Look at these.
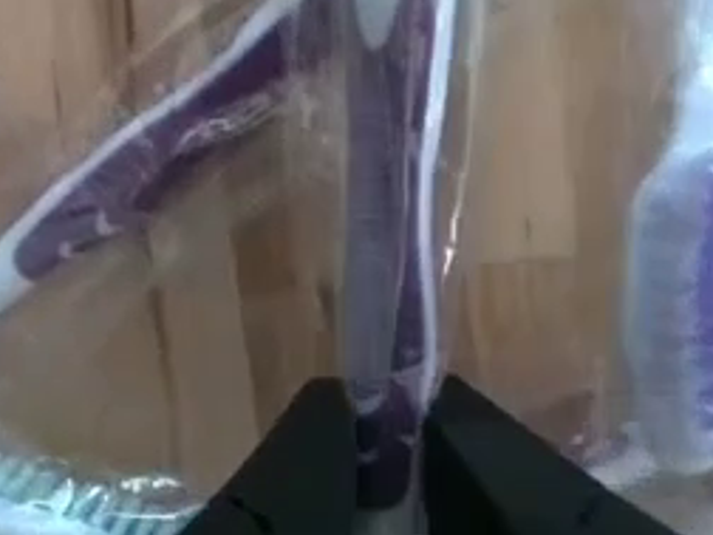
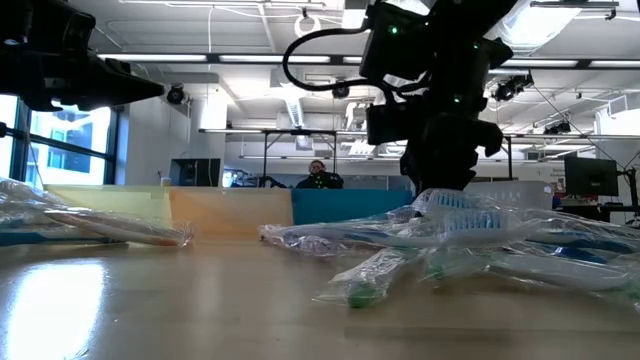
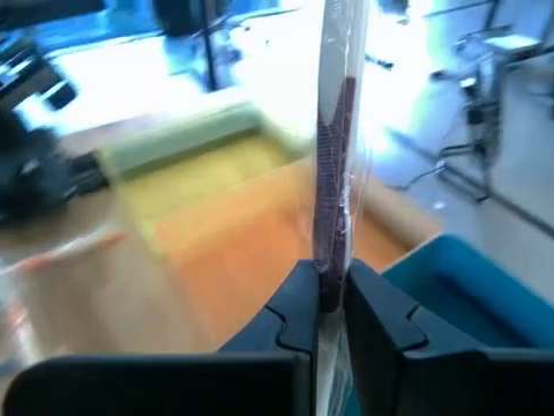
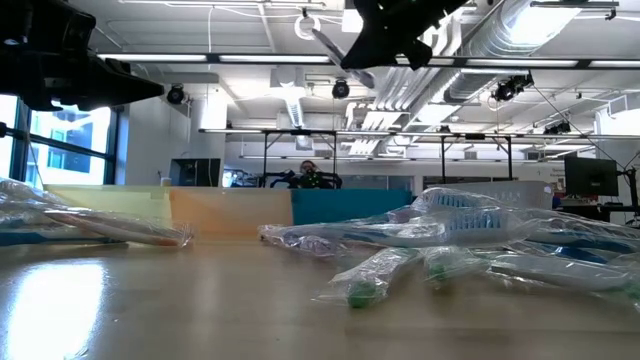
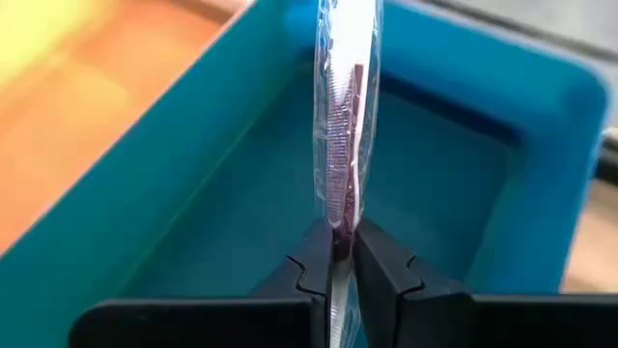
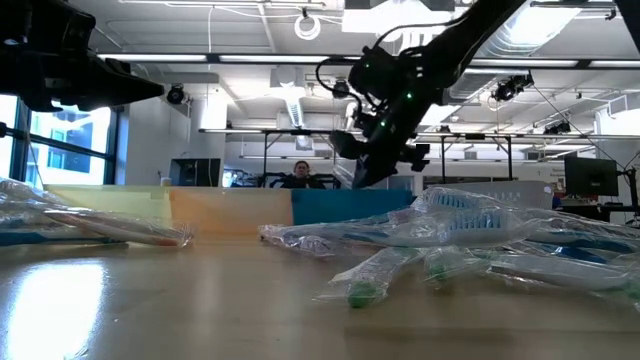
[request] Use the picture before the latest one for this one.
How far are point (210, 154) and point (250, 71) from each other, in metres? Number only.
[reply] 0.058
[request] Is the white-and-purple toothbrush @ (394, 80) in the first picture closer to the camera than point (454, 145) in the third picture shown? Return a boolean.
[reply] true
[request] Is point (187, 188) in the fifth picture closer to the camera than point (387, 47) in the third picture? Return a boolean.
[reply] true
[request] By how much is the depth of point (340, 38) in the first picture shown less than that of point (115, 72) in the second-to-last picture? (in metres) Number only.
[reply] 0.143
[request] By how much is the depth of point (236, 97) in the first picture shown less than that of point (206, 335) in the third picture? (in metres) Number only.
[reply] 0.263
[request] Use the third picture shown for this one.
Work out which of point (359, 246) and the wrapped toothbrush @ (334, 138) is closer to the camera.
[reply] wrapped toothbrush @ (334, 138)
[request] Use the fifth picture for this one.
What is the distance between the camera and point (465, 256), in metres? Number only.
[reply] 0.172
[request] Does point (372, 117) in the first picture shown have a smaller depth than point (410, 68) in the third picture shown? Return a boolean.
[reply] true
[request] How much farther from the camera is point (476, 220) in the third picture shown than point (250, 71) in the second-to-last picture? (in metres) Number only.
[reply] 1.430
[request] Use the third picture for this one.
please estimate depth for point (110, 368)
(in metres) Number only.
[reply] 0.035
